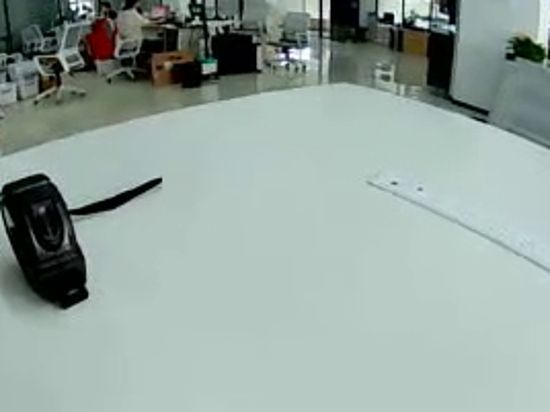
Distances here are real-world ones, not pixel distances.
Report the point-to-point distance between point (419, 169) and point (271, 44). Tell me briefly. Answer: Around 5484 millimeters, point to point.
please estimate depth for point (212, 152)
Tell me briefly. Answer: Maybe 604 millimeters.
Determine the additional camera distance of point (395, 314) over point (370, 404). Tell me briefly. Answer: My estimate is 78 millimeters.
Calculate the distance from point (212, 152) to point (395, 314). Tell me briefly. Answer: 372 millimeters or so.
